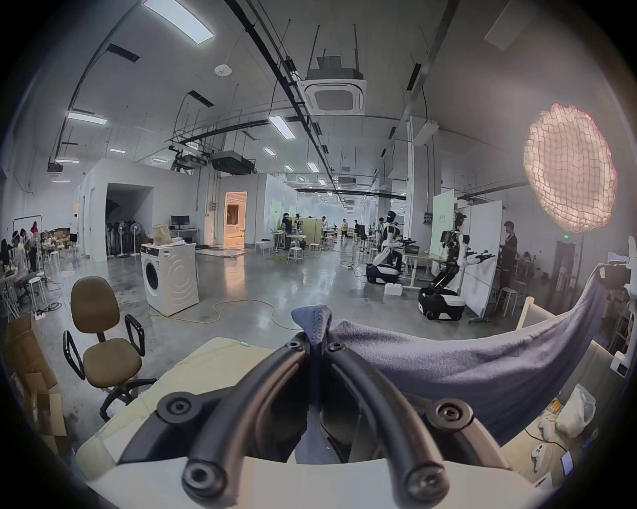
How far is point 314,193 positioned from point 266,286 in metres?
5.086

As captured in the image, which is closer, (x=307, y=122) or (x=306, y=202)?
(x=307, y=122)

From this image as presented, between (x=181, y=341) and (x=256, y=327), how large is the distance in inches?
33.12

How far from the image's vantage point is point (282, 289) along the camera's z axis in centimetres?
327.5

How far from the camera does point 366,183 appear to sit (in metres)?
7.541

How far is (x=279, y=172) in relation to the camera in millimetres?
7366

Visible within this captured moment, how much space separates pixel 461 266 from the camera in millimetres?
2084

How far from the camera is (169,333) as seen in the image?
1431 millimetres

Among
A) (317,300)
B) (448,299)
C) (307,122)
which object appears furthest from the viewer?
(307,122)

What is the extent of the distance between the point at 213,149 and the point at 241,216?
9.717 ft

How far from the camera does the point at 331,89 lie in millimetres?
2108

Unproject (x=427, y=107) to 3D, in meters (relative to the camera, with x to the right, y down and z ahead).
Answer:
(3.286, -4.484, 3.887)

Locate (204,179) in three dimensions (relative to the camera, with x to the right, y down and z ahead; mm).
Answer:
(-4412, -2929, 6014)

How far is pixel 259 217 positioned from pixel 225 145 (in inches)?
129.01

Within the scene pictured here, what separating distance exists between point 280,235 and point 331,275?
3123 millimetres

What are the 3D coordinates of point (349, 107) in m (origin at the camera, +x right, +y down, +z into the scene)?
(0.517, -2.530, 2.552)

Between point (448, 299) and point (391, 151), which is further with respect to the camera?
point (391, 151)

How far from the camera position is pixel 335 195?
722.4 centimetres

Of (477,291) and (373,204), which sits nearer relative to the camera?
(477,291)

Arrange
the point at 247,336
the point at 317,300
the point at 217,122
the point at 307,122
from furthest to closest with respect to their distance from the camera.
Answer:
1. the point at 217,122
2. the point at 307,122
3. the point at 317,300
4. the point at 247,336

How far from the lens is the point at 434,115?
4150 millimetres

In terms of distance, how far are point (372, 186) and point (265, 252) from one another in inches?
197.69

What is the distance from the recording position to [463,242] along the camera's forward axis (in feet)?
6.534
